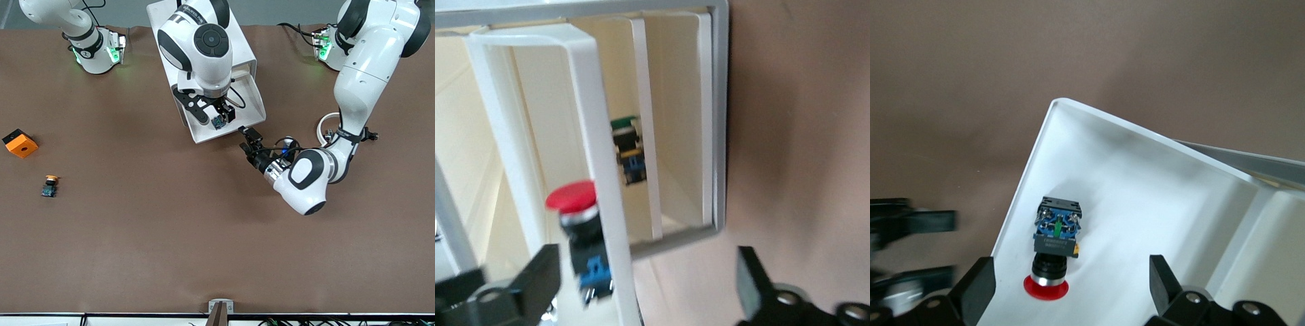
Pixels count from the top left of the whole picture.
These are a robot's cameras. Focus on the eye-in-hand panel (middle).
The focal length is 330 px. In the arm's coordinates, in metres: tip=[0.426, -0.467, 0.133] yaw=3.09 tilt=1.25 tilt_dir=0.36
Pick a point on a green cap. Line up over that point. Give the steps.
Green cap: pixel (620, 122)
Spot straight below the gripper: (859, 202)
Error right in the picture ≈ -0.224 m
Error up in the picture ≈ -0.018 m (as if seen from straight overhead; perspective puts the point's pixel above the landing spot)
Picture right, in the arm's axes = (cos(yaw), sin(yaw)) = (cos(3.09), sin(3.09)) = (-0.999, 0.052)
Picture up, in the arm's axes = (-sin(yaw), cos(yaw)) = (-0.052, -0.999)
Move = error right * picture right + error up * picture up = -0.224 * (-0.999, 0.052) + (-0.018) * (-0.052, -0.999) = (0.225, 0.006) m
Goal = tip + move = (0.426, -0.467) + (0.225, 0.006) = (0.651, -0.461) m
Length of the move = sqrt(0.225^2 + 0.006^2) = 0.225 m
Lined up before the move (within 0.02 m)? 0.225 >= 0.02, so no
